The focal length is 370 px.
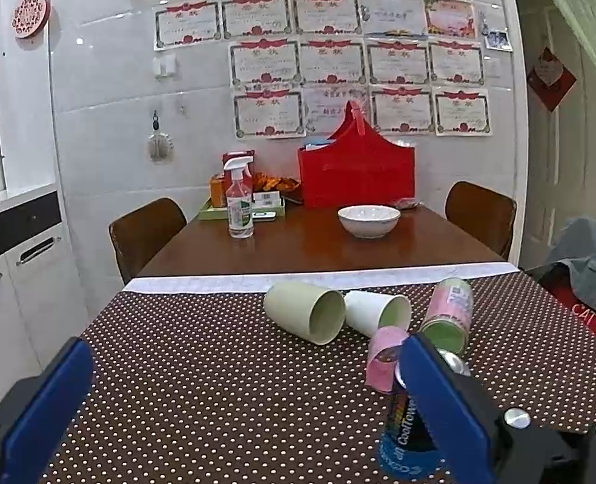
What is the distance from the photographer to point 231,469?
309 millimetres

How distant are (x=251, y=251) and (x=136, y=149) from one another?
879mm

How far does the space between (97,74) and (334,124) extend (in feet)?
3.422

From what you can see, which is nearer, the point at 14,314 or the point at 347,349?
the point at 347,349

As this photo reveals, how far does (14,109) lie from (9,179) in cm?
35.1

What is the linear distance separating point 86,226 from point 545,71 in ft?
9.437

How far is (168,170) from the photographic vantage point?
1476 millimetres

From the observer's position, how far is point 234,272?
2.583ft

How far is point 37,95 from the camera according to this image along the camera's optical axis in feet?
4.311

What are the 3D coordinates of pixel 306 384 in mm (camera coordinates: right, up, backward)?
(14, -175, -437)

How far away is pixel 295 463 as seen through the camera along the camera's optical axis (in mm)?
319

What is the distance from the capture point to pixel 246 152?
1454 millimetres

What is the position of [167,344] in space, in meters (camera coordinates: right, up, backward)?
(-0.192, -0.156, -0.521)

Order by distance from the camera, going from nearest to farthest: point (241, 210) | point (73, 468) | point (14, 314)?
point (73, 468) < point (241, 210) < point (14, 314)

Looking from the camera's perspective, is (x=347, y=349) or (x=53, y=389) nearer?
(x=53, y=389)

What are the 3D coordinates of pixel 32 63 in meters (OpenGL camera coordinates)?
(-1.203, 0.842, -1.259)

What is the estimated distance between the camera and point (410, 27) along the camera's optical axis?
1.322 meters

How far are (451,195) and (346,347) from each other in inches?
41.94

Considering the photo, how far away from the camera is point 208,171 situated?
1.483m

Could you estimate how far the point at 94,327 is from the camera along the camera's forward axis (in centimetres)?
55.0

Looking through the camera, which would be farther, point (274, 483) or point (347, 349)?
point (347, 349)

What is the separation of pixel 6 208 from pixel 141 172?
0.599m

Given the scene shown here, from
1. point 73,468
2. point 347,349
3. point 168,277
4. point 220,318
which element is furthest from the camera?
point 168,277
